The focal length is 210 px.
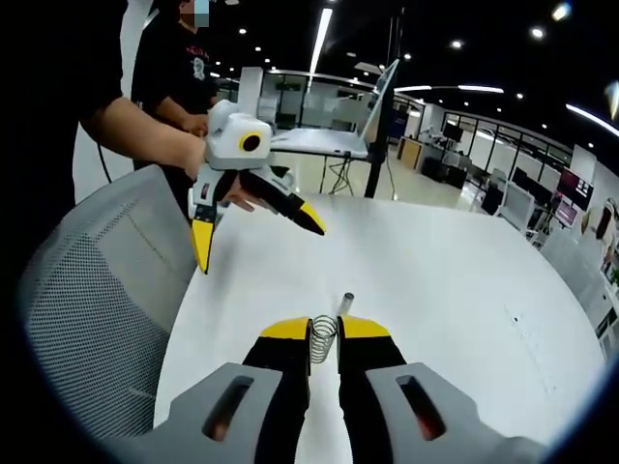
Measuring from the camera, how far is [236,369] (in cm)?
5.4

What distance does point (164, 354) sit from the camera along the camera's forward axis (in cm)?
16.6

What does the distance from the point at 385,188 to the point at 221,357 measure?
338.0 centimetres

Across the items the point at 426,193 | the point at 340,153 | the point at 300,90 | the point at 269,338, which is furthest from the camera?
the point at 300,90

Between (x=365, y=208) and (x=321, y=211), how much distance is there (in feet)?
0.430

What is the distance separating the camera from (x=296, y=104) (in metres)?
4.929

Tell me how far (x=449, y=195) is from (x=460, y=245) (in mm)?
4064

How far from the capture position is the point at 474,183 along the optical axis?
427.9 centimetres

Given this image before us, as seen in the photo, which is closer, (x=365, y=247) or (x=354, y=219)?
(x=365, y=247)

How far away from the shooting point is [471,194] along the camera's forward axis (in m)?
4.159

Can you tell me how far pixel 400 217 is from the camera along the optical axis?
0.535 m

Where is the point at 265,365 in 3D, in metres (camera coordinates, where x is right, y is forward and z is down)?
(-0.019, 0.061, 0.051)

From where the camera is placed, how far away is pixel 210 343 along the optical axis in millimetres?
186

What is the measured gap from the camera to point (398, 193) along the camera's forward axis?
121.96 inches

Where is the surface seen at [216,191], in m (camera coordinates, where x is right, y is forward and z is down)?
(-0.115, 0.209, -0.041)

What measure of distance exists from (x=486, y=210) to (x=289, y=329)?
509.4 centimetres

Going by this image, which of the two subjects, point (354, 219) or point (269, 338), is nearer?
point (269, 338)
